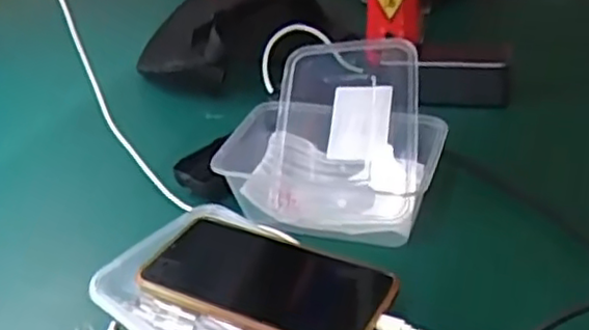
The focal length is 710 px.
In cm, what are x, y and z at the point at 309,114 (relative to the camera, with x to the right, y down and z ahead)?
(1.3, -4.5, 63.2)

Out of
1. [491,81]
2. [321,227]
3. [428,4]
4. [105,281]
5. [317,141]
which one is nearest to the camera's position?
[105,281]

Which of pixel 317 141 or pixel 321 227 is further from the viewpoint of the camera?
pixel 317 141

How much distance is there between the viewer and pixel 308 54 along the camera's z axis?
64.9 cm

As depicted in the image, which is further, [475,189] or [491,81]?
[491,81]

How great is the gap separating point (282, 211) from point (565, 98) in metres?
0.376

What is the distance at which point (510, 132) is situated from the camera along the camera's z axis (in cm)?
73.4

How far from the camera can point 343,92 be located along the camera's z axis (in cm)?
62.0

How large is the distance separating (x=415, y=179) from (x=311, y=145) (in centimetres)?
9.8

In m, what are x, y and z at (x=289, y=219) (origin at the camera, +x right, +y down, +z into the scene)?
(-0.004, 0.044, 0.578)

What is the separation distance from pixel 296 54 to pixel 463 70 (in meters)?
0.185

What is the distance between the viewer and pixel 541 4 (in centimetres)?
106.8

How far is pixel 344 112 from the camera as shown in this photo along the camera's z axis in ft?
2.028

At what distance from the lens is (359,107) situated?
2.009 ft

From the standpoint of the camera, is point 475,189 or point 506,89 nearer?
point 475,189

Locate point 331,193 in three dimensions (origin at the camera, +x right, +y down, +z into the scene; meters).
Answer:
(0.032, 0.024, 0.587)

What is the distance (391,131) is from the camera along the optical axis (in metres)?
0.595

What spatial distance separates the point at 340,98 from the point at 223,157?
0.118 meters

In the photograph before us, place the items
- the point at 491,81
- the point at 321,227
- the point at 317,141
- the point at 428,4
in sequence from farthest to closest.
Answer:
the point at 428,4 → the point at 491,81 → the point at 317,141 → the point at 321,227

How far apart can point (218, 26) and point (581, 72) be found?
40.6 centimetres

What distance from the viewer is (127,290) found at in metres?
0.505

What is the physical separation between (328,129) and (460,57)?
0.605 ft

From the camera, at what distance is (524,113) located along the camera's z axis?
735 mm
